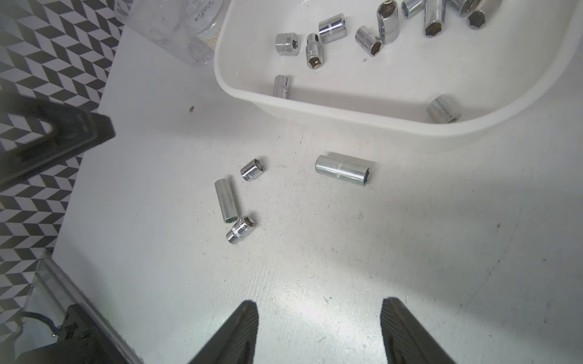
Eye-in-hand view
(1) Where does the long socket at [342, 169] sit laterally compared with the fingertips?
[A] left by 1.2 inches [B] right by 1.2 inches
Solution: [B]
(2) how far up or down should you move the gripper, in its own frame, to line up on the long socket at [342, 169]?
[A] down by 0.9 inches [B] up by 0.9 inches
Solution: [B]
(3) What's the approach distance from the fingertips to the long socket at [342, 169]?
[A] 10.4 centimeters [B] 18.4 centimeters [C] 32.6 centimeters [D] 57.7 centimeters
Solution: [A]
